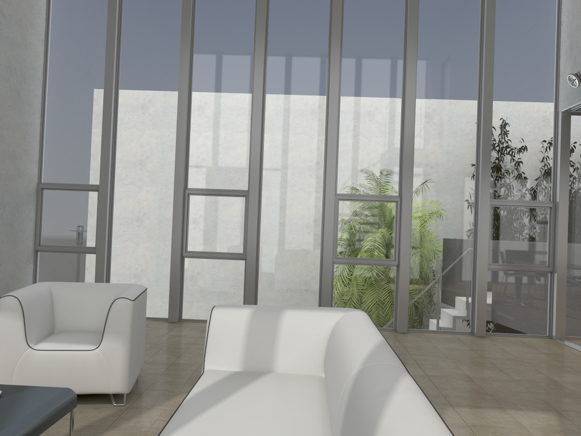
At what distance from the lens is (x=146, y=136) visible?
621 cm

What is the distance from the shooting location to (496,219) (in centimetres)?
604

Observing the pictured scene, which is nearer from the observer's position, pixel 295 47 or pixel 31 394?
pixel 31 394

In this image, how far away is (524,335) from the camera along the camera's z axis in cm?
600

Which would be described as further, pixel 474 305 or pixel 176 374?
pixel 474 305

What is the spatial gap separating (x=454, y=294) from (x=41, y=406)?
4945mm

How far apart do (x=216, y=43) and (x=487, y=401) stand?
4.91 meters

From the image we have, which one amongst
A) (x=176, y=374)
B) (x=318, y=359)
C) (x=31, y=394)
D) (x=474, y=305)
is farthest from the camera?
(x=474, y=305)

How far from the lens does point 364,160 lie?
241 inches

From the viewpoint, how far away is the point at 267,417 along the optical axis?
2.10m

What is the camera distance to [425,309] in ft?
19.8

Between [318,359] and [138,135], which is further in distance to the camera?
[138,135]

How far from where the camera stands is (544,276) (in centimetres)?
601

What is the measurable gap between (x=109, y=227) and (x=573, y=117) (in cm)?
577

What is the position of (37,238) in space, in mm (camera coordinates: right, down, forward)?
(-3111, 255, 6192)

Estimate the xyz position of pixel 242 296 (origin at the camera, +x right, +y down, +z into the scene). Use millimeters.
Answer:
(-584, 957, 6128)

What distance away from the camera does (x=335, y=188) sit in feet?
20.0

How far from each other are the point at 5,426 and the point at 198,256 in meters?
4.22

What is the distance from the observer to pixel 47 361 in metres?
3.14

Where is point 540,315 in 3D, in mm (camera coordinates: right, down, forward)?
(2988, 1167, 6001)

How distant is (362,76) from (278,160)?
145 centimetres

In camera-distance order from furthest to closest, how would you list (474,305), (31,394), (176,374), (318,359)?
(474,305) > (176,374) > (318,359) > (31,394)

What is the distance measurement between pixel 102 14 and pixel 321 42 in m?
2.76
